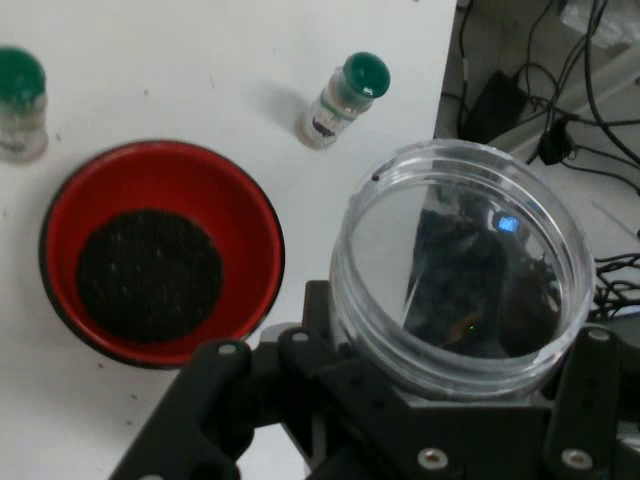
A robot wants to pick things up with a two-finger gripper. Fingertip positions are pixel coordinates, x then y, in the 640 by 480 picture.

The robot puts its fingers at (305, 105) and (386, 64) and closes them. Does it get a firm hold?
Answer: Yes

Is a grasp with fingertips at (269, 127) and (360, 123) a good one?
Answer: No

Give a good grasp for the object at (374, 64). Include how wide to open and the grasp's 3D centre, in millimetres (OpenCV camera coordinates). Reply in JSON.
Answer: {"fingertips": [[322, 66], [380, 118]], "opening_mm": 59, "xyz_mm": [24, -113, 465]}

